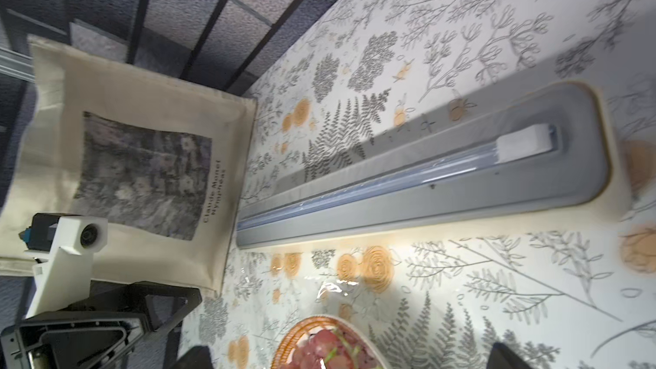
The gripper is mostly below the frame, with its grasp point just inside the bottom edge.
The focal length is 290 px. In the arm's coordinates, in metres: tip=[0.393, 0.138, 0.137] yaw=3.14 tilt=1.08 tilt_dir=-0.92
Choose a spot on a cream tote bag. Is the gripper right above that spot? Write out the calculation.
Cream tote bag: pixel (140, 167)
Spot straight below the gripper: (509, 333)
Error right in the image: about -0.397 m
Error up in the image: about 0.179 m
Image right, in the arm's axes = (cos(yaw), sin(yaw)) = (cos(3.14), sin(3.14)) = (-1.000, 0.002)
Image up, in the arm's axes = (-sin(yaw), cos(yaw)) = (-0.002, -1.000)
Move = error right * image right + error up * image up = -0.397 * (-1.000, 0.002) + 0.179 * (-0.002, -1.000) = (0.397, -0.180) m
Target = tip + move = (0.393, 0.138) + (0.397, -0.180) = (0.790, -0.042) m
Length of the move = sqrt(0.397^2 + (-0.180)^2) = 0.436 m
Lined up (within 0.02 m)? 0.436 >= 0.02, so no
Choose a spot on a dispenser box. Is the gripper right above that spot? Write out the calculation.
Dispenser box: pixel (442, 175)
Spot straight below the gripper: (509, 333)
Error right in the image: about 0.003 m
Error up in the image: about 0.078 m
Image right, in the arm's axes = (cos(yaw), sin(yaw)) = (cos(3.14), sin(3.14)) = (-1.000, 0.002)
Image up, in the arm's axes = (-sin(yaw), cos(yaw)) = (-0.002, -1.000)
Move = error right * image right + error up * image up = 0.003 * (-1.000, 0.002) + 0.078 * (-0.002, -1.000) = (-0.003, -0.078) m
Target = tip + move = (0.393, 0.138) + (-0.003, -0.078) = (0.390, 0.060) m
Length of the move = sqrt((-0.003)^2 + (-0.078)^2) = 0.078 m
Lined up (within 0.02 m)? 0.078 >= 0.02, so no
